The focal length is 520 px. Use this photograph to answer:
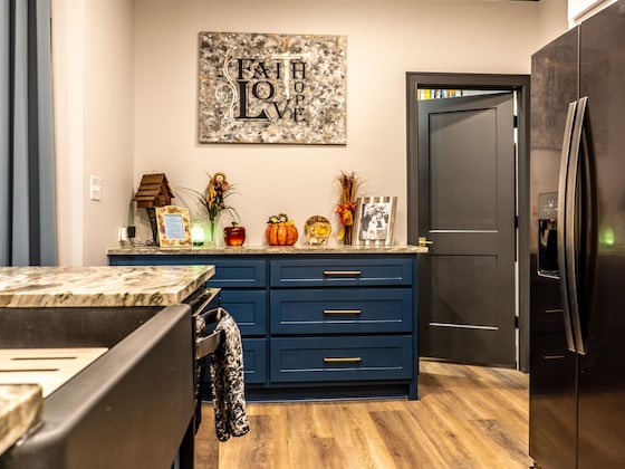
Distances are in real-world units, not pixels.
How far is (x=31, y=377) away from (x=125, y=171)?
2.74m

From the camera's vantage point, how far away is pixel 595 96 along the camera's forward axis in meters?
1.60

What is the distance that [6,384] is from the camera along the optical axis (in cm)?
33

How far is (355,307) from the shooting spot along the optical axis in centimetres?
301

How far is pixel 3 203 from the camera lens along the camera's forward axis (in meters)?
2.21

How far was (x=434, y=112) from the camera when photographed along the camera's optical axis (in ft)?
12.9

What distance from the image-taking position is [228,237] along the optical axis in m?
3.36

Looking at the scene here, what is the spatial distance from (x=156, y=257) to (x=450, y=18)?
2.59 metres

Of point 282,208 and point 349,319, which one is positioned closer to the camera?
point 349,319

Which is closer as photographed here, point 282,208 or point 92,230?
point 92,230

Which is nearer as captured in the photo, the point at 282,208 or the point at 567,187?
the point at 567,187

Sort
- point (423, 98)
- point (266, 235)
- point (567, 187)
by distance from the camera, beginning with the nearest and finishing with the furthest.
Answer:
point (567, 187) → point (266, 235) → point (423, 98)

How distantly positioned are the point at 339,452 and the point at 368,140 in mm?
2099

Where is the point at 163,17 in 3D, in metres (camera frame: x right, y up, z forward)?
(-1.01, 1.47, 3.49)

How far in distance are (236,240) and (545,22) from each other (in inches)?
103

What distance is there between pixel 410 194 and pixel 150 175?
176 centimetres

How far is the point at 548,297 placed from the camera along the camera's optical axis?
6.07 ft

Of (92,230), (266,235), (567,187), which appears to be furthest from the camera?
(266,235)

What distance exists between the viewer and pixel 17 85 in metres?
2.24

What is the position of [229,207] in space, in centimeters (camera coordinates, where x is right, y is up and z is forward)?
(-57, 19, 351)

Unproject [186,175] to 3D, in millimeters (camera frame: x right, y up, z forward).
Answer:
(-852, 397, 3504)

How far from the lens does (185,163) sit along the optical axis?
11.5ft

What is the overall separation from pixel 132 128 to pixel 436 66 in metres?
2.15
